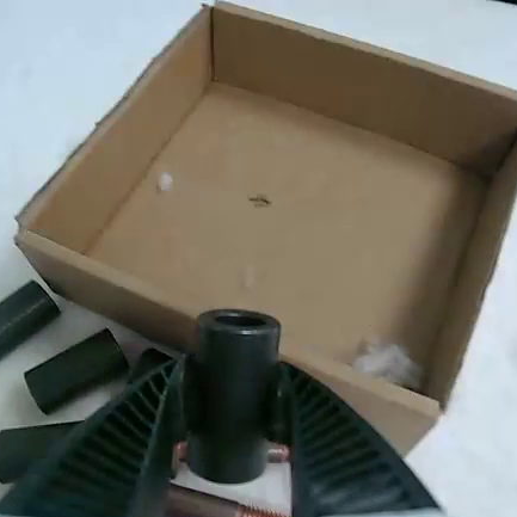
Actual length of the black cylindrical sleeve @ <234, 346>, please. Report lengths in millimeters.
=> approx. 42 mm
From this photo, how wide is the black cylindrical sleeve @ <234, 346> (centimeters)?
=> approx. 2.1 cm
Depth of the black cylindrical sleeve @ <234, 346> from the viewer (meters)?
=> approx. 0.119 m
